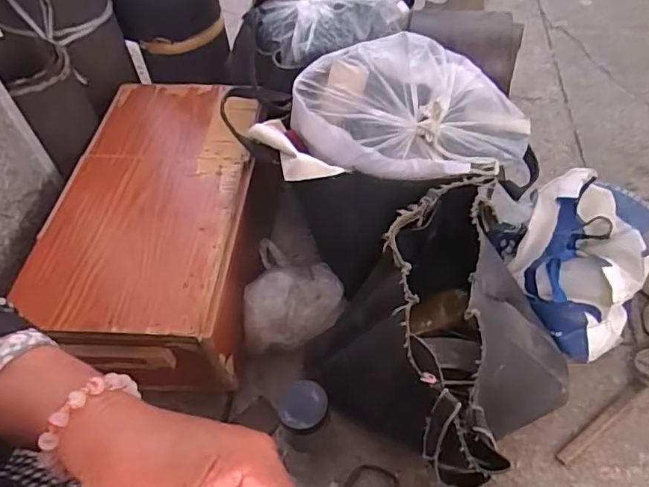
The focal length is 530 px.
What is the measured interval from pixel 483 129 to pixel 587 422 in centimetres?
41.2

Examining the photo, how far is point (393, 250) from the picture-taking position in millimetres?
567

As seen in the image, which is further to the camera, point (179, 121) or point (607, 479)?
point (179, 121)

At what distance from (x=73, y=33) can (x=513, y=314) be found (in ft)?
2.492

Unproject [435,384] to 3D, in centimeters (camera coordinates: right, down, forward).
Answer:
(10.8, 13.6, 50.6)

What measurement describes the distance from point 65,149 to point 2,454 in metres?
0.616

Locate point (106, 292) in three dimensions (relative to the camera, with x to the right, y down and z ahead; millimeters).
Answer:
(-254, 57, 636)

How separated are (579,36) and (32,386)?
4.397ft

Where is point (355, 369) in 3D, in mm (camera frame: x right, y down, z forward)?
(37, 148, 622)

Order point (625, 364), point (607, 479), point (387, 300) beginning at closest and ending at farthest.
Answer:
point (387, 300), point (607, 479), point (625, 364)

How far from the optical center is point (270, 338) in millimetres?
728

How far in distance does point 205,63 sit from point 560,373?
83.8 cm

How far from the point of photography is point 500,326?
567 mm

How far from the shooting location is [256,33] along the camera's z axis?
844 millimetres

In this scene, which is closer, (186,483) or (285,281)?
(186,483)

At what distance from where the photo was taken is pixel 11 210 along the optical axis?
2.344 ft

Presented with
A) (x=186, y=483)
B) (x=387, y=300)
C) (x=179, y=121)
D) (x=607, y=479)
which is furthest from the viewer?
(x=179, y=121)

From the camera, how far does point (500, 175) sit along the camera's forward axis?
669 millimetres

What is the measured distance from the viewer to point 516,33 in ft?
3.215

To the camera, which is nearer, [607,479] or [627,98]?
[607,479]

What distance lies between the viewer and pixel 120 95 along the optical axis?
2.899 ft

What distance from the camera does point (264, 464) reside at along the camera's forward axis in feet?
0.765

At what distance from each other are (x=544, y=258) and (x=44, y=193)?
693mm
